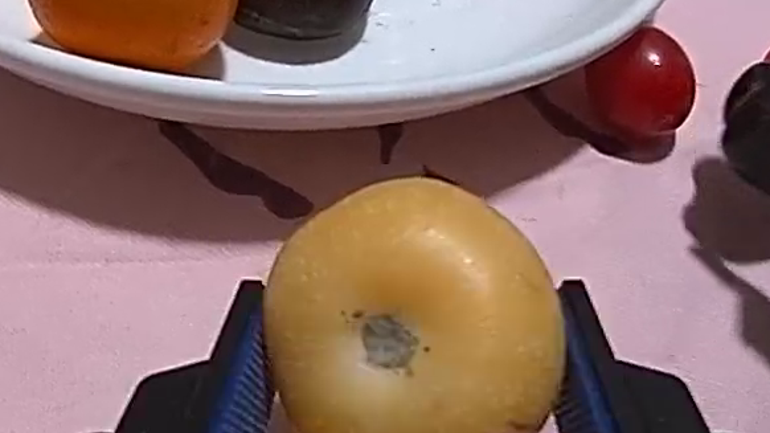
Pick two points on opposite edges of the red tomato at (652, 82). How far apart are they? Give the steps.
Real size ≈ 2.8 cm
Edge pixels: (598, 121), (688, 58)
Size in pixels = sqrt((688 - 598)^2 + (121 - 58)^2) = 110 px
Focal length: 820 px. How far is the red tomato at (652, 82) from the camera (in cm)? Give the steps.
Depth = focal length * real size / size in pixels = 820 * 2.8 / 110 = 20.9 cm
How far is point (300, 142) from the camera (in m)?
0.187
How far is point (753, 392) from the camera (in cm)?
16.1
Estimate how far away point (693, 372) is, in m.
0.162
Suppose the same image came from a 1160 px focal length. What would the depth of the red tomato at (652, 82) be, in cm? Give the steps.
Depth = focal length * real size / size in pixels = 1160 * 2.8 / 110 = 29.5 cm
